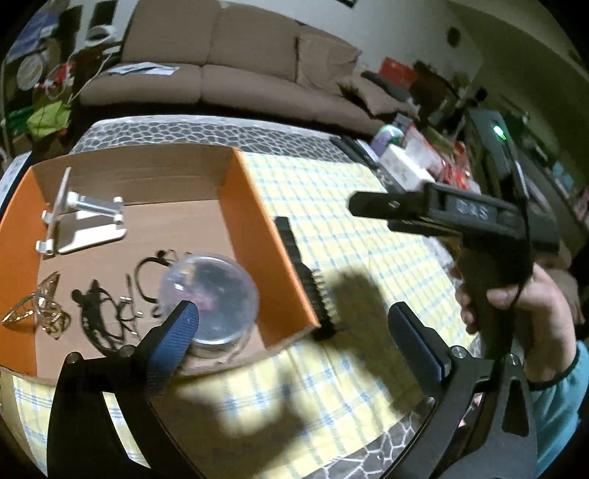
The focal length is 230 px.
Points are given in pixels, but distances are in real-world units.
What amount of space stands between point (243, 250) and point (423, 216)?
0.634 ft

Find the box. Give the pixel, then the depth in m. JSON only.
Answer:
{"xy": [265, 236], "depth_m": 0.205}

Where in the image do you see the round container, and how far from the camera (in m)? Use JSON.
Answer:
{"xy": [210, 295], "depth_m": 0.177}

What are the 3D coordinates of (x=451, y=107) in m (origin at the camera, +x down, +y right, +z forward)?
(-1.740, 2.118, 2.097)

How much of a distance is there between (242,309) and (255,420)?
0.380 feet

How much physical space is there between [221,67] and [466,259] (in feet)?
4.736

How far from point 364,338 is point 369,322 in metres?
0.027

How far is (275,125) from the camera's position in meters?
0.623

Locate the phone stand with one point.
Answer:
(83,221)

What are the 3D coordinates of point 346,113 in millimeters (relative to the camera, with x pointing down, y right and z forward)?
(-768, 331, 1233)

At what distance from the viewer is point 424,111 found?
6.573 ft

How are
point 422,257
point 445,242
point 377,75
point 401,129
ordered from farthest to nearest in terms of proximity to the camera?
point 401,129 > point 377,75 > point 445,242 > point 422,257

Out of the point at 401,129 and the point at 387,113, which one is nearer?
the point at 387,113

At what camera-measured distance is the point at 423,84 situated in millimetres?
1752

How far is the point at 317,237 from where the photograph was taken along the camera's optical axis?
14.29 inches

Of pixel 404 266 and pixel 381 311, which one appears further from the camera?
pixel 404 266

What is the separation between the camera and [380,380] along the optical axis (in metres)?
0.230

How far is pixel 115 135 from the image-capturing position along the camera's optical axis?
35.0 centimetres

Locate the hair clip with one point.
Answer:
(35,313)

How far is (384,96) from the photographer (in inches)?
49.35

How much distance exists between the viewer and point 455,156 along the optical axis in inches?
21.12
